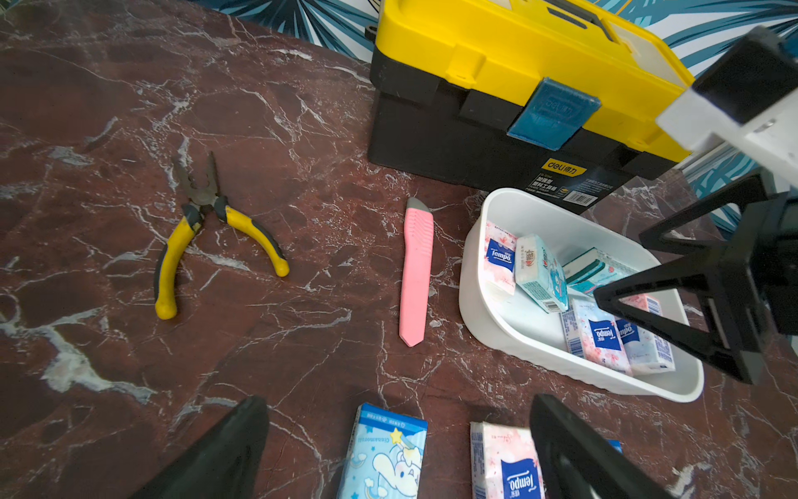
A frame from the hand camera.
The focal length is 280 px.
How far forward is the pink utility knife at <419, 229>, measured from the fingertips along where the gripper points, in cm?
About 22.4 cm
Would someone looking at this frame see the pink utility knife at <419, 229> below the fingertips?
No
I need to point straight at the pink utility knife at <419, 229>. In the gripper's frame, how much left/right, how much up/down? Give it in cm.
Right by 2.4 cm, down by 3.5 cm
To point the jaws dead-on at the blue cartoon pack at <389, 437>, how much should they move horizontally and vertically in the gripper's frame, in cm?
Left by 0.6 cm, down by 11.5 cm
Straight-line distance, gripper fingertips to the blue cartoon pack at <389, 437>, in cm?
About 12.9 cm
